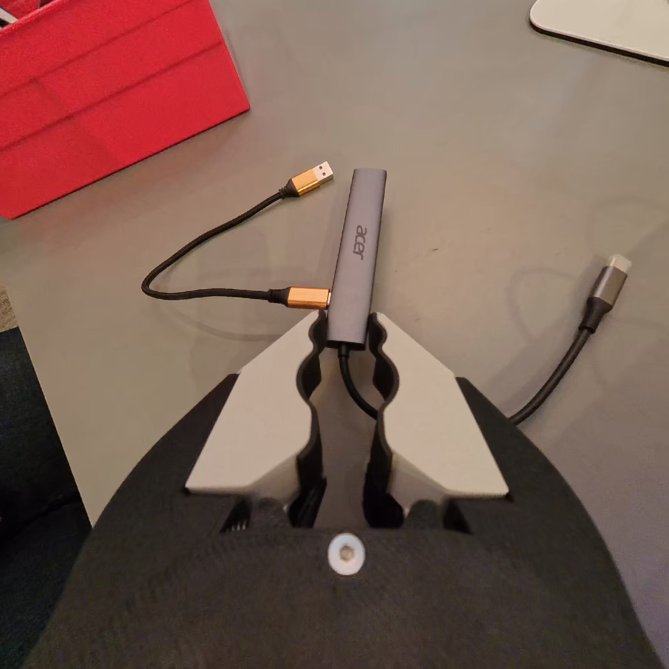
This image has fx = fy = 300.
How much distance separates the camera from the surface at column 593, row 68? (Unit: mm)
approximately 211 mm

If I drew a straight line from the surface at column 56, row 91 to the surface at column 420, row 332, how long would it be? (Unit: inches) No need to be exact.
approximately 13 in

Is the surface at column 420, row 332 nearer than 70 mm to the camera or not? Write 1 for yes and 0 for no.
0

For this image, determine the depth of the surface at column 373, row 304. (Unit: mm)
approximately 181 mm

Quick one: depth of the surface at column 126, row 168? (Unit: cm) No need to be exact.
approximately 31 cm

